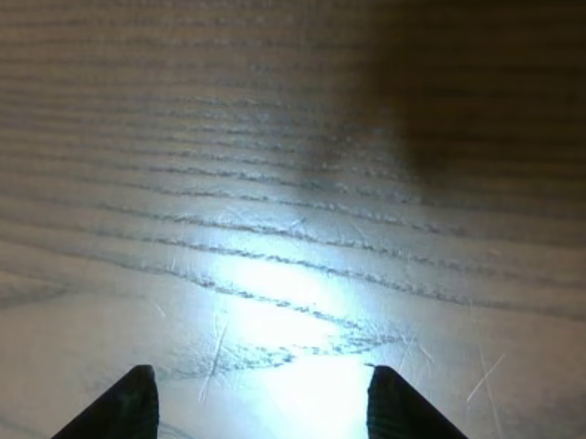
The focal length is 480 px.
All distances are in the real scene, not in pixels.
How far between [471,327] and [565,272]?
0.094ft

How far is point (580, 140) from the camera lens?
121 mm

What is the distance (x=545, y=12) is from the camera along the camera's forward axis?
0.114 m

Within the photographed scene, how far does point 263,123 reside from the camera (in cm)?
13.4

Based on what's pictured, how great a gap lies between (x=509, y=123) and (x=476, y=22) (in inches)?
1.01

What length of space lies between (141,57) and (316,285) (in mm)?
83

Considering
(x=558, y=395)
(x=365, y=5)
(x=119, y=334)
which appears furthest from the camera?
(x=119, y=334)

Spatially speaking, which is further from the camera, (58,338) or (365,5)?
(58,338)

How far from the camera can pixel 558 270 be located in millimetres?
131

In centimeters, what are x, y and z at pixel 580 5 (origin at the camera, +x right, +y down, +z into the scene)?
(6.5, -4.8, 11.3)

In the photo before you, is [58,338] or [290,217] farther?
[58,338]

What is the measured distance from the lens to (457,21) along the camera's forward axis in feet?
0.387

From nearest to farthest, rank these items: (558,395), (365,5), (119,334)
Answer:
(365,5) → (558,395) → (119,334)

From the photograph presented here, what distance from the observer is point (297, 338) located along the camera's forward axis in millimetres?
151

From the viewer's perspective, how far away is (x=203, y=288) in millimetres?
152

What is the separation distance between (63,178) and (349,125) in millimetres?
92

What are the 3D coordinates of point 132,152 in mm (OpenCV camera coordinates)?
(-49, -20, 143)

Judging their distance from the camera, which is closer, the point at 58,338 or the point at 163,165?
the point at 163,165

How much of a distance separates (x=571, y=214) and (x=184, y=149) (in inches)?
4.14

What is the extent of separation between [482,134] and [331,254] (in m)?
0.051

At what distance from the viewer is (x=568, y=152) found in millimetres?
122

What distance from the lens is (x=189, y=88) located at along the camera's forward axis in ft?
0.441

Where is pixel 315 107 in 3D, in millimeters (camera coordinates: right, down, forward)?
(6, -30, 130)
